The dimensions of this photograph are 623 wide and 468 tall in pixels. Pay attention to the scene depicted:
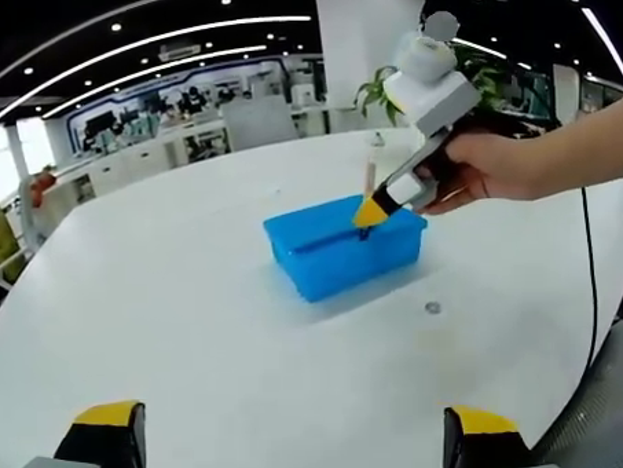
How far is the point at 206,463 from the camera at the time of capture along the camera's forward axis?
0.148 metres

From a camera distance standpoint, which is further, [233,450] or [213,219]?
[213,219]

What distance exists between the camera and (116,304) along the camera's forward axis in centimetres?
31.7

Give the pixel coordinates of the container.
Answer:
(343, 247)

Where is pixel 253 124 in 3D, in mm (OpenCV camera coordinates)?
(-342, -675, 1661)

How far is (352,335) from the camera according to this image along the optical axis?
25.4 centimetres

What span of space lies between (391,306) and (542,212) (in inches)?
17.31

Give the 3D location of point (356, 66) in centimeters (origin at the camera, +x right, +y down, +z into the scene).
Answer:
(50.9, -183.9, 277.4)

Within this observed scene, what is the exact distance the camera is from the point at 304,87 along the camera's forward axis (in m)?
3.268

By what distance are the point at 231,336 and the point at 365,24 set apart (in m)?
3.226

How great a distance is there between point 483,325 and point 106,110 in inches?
247.21

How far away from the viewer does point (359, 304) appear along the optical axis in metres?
0.288

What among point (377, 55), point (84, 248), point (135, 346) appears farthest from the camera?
point (377, 55)

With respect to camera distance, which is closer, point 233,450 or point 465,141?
point 233,450

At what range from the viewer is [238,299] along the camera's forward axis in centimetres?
31.2

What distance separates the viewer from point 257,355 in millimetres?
240

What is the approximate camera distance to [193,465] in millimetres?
145

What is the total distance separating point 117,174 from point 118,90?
11.782ft
